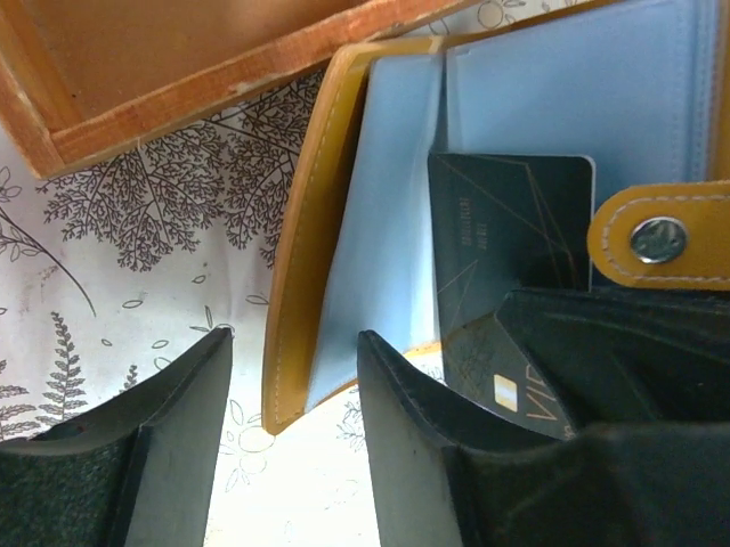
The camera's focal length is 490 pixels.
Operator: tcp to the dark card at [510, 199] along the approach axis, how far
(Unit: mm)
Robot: The dark card at [510, 199]: 16 mm.
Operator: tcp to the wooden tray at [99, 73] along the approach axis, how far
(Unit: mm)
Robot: The wooden tray at [99, 73]: 41 mm.
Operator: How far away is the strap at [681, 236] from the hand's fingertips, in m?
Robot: About 0.097 m.
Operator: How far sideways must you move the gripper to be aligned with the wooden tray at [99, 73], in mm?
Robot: For the wooden tray at [99, 73]: 51 mm left.
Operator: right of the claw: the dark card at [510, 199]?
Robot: yes
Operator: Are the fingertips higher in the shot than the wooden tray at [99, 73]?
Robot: No.
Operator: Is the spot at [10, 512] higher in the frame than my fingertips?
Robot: No.
